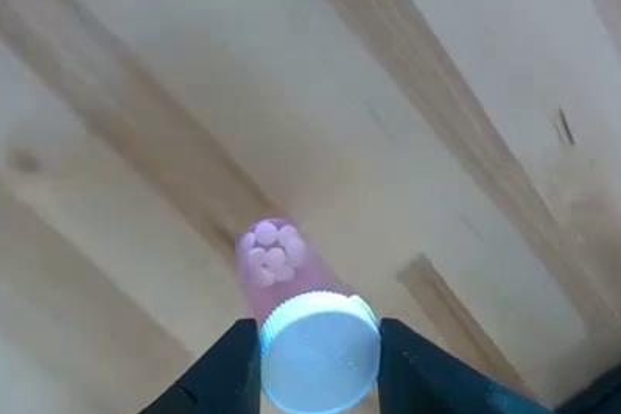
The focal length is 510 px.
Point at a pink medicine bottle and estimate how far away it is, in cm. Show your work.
Position in the image: (321, 341)
Edges: (258, 326), (365, 302)
Apparent size = sqrt((365 - 258)**2 + (326 - 302)**2) = 110 px
Physical size ~ 2.2 cm
Distance from the camera = focal length * physical size / apparent size = 510 * 2.2 / 110 = 10.2 cm
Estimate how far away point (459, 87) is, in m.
0.16
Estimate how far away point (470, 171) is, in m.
0.17
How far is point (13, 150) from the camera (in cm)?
15.4
